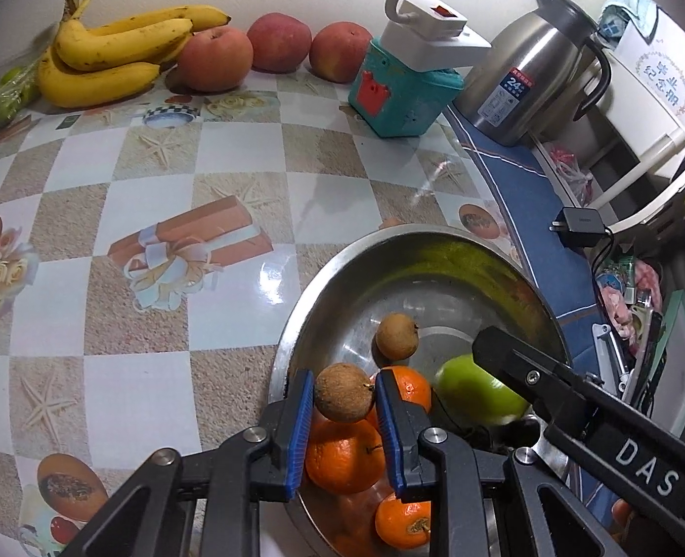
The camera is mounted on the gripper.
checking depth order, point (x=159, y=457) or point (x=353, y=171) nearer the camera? Point (x=159, y=457)
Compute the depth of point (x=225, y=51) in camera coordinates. 194 millimetres
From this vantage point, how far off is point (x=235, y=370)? 147 millimetres
